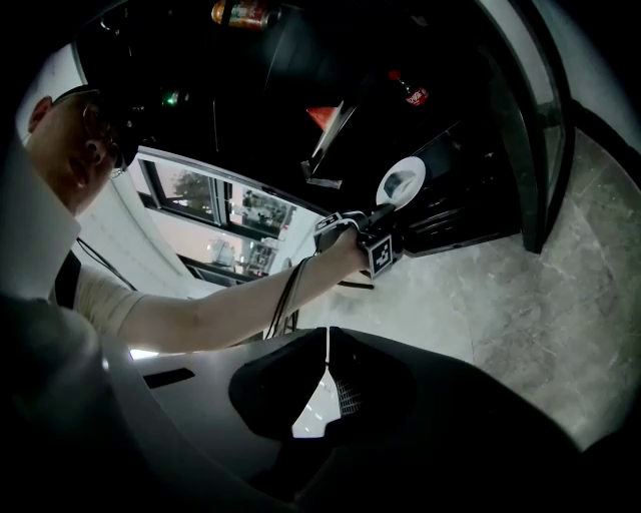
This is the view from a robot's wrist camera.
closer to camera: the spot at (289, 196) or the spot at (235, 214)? the spot at (289, 196)
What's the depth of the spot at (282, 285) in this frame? 21.1 centimetres
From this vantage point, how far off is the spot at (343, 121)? 18.5 centimetres
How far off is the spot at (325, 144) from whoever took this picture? 24.8 centimetres
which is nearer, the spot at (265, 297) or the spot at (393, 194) the spot at (265, 297)
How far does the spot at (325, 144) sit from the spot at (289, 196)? 12.8 centimetres
